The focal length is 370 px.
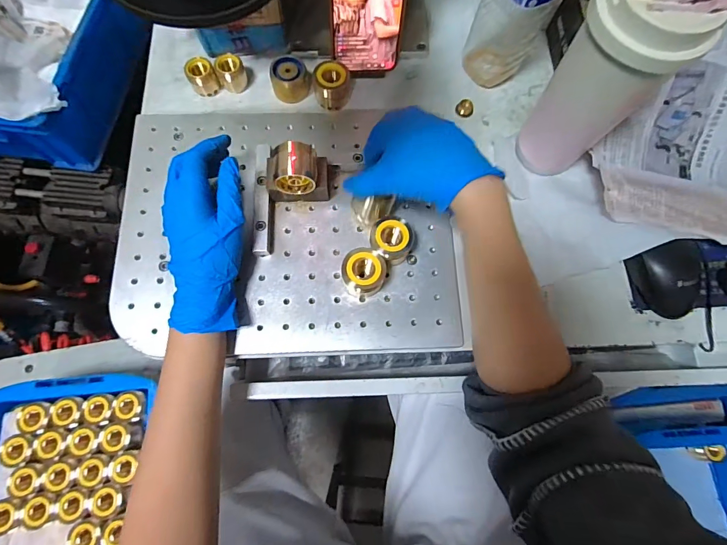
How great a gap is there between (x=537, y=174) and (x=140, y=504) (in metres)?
0.490

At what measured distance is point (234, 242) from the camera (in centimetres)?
33.7

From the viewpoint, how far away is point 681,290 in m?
0.369

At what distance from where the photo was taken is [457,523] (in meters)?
0.450

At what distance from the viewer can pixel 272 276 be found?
0.377 meters

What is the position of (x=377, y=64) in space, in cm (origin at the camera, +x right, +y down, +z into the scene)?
(1.6, -24.4, 44.0)

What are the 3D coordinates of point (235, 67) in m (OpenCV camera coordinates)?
(-0.144, -0.231, 0.422)

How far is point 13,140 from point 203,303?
505mm

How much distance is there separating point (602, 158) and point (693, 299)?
0.167 metres

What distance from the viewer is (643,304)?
0.385 meters

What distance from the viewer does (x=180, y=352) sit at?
314 millimetres

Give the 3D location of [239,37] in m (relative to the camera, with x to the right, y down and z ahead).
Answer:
(-0.143, -0.271, 0.432)

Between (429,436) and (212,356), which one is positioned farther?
(429,436)

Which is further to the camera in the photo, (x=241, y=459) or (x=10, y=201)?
(x=10, y=201)

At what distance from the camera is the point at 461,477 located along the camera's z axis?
456 mm

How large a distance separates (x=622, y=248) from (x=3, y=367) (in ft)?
2.988

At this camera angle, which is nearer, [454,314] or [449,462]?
[454,314]

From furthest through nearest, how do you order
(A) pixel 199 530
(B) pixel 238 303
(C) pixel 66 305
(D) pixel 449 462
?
(C) pixel 66 305
(D) pixel 449 462
(B) pixel 238 303
(A) pixel 199 530

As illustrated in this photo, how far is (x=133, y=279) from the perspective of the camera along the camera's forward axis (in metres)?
0.370

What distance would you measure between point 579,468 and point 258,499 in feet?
1.084

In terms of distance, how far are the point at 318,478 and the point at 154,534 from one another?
82.0 centimetres

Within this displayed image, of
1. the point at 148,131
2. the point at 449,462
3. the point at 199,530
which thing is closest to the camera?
the point at 199,530

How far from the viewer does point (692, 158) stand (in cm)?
41.2
